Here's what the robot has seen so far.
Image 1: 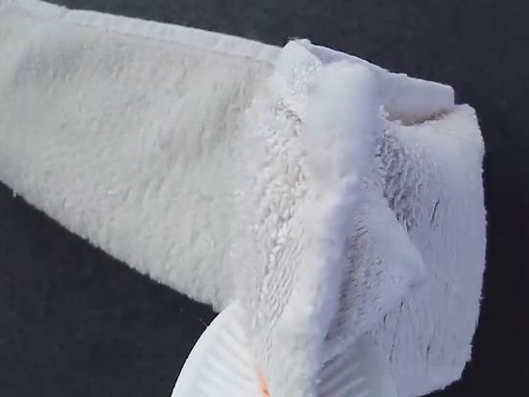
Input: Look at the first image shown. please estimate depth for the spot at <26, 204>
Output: 255 mm
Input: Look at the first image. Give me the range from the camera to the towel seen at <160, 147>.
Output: 226 mm
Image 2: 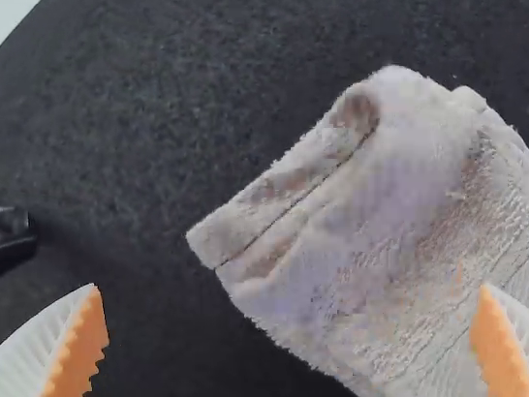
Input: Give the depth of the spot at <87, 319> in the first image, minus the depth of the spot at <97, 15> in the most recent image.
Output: -75 mm
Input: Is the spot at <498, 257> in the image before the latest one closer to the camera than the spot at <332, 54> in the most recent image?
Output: yes
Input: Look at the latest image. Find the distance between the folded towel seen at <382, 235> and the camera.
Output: 166 mm
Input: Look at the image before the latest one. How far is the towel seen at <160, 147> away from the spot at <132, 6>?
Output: 91 mm
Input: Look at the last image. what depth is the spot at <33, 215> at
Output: 281 mm
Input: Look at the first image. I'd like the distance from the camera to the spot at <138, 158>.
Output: 229 mm
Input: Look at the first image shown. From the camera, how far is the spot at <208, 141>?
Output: 220 mm
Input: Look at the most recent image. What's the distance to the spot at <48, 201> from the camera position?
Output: 278 mm
